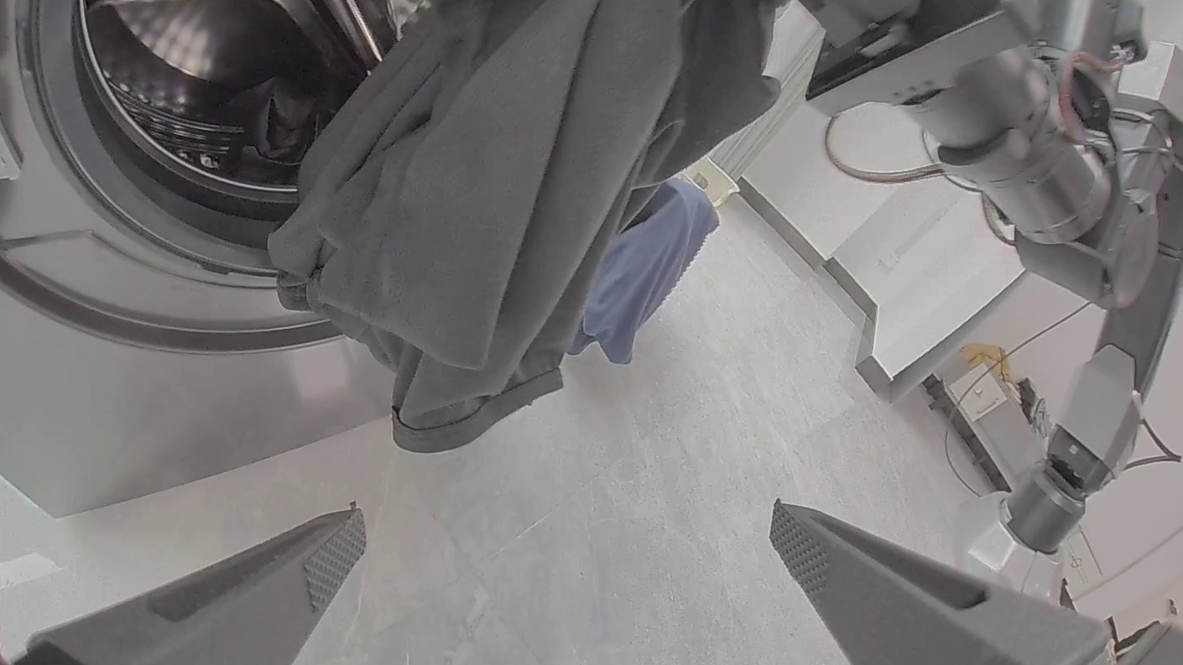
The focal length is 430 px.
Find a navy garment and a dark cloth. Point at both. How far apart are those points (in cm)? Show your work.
Navy garment: pixel (652, 253), depth ≈ 64.4 cm
Dark cloth: pixel (590, 48), depth ≈ 11.1 cm
Gap across the image ≈ 13.0 cm
Depth gap = 64.4 − 11.1 = 53.3 cm
Total distance = √(gap across the image² + depth gap²) = √(13.0² + 53.3²) = 54.9 cm
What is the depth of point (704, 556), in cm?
63.2
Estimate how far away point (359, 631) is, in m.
0.355
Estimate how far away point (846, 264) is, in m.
2.293
